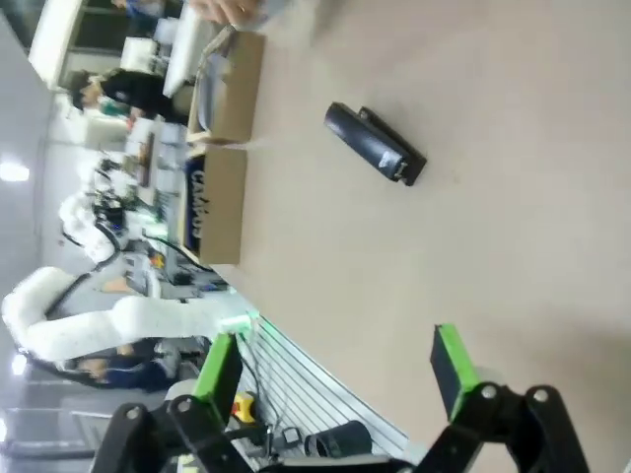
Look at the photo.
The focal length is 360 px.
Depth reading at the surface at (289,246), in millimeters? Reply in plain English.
About 545 millimeters from the camera.
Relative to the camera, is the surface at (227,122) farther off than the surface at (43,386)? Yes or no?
no
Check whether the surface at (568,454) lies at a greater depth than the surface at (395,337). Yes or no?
no
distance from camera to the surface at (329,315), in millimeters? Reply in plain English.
453 millimeters, roughly.
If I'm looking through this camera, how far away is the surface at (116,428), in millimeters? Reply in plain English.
Around 80 millimeters.
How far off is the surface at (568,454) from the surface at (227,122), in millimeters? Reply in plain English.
The distance is about 706 millimeters.
